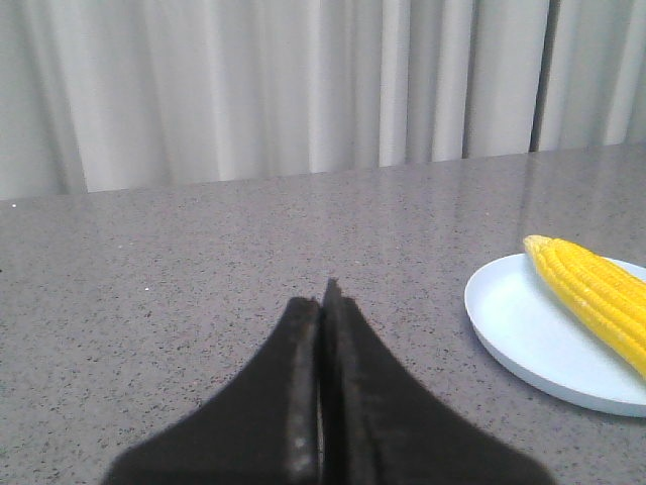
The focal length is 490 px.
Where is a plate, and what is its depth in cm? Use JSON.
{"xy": [523, 325], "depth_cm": 38.4}
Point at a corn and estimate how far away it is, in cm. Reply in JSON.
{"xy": [602, 293], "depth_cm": 35.8}
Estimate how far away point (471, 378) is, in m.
0.338
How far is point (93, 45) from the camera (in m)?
0.622
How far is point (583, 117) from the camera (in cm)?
80.6
